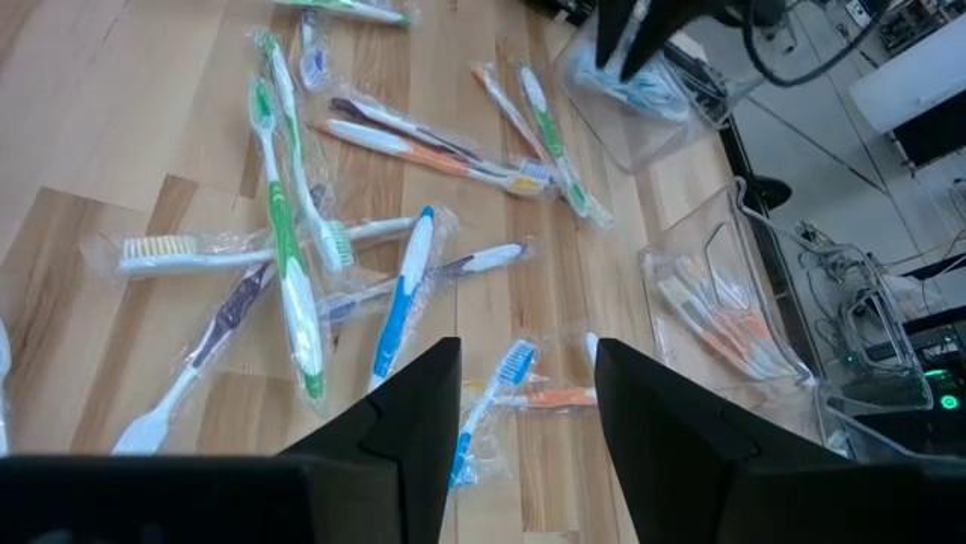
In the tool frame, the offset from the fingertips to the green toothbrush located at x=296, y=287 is 10 centimetres to the left, 4 centimetres down and 13 centimetres forward.
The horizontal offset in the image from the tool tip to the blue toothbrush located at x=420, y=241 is 5 centimetres to the left.
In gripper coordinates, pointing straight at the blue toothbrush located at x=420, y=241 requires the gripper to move down.
